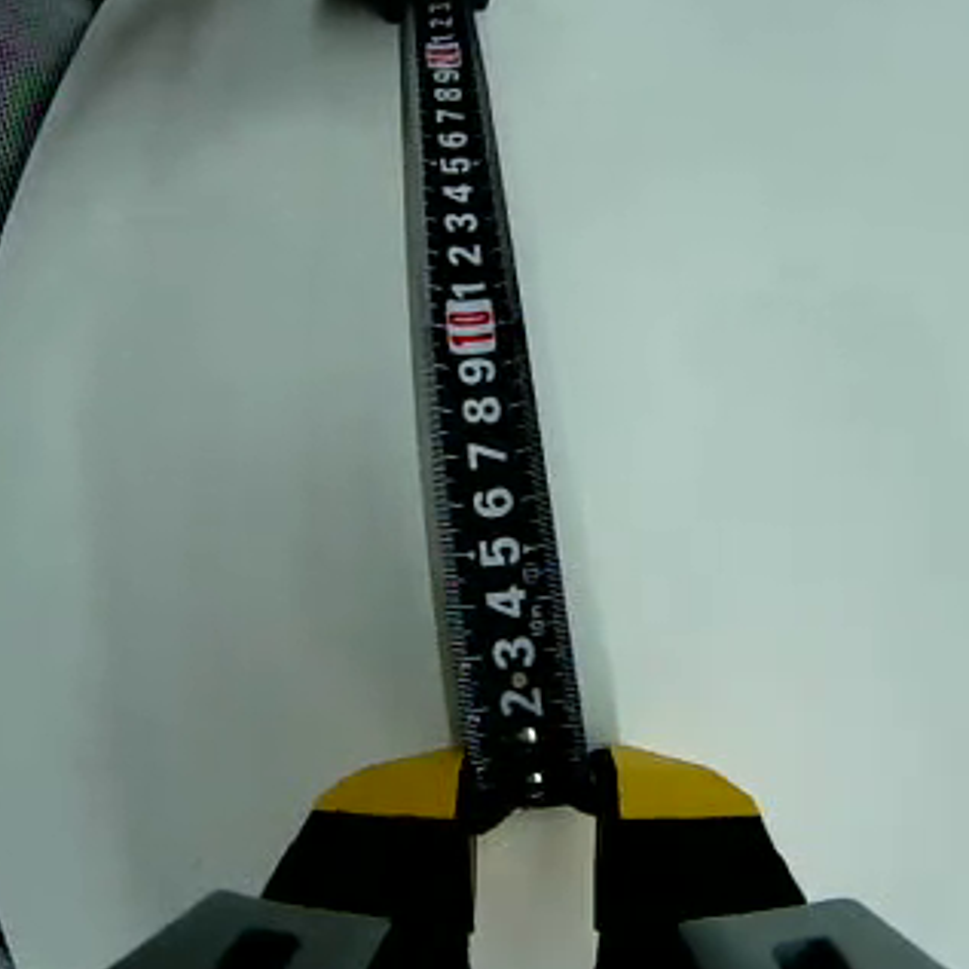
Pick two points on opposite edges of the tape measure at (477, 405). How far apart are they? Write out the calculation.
Physical span ~ 2.3 cm
Edges: (422, 413), (534, 398)
Span in the image = sqrt((534 - 422)**2 + (413 - 398)**2) = 113 px
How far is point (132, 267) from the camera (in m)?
0.16
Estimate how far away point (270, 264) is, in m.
0.16
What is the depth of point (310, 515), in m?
0.14
